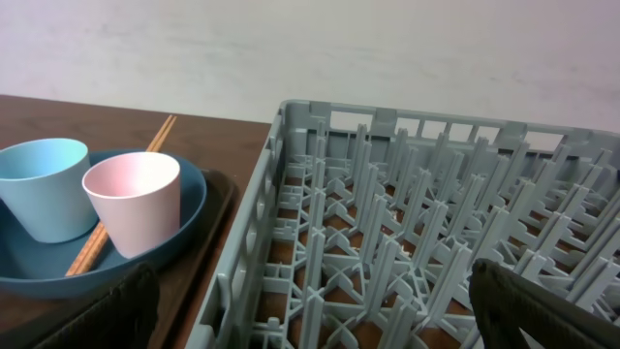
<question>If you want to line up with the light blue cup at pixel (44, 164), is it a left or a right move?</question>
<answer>Left.</answer>
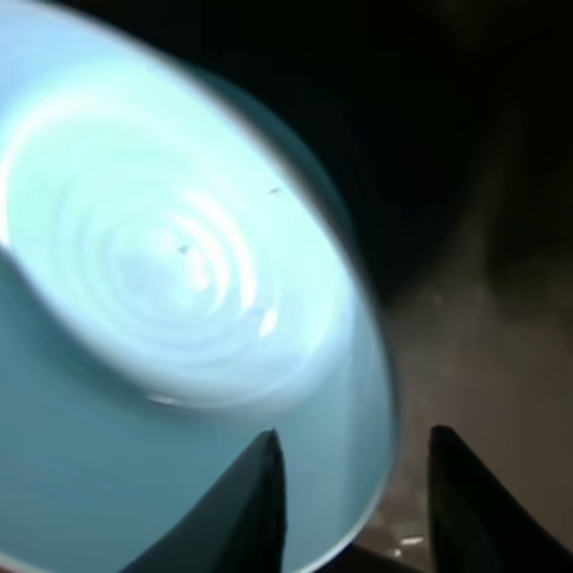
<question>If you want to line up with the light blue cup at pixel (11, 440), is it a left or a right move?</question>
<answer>Left.</answer>
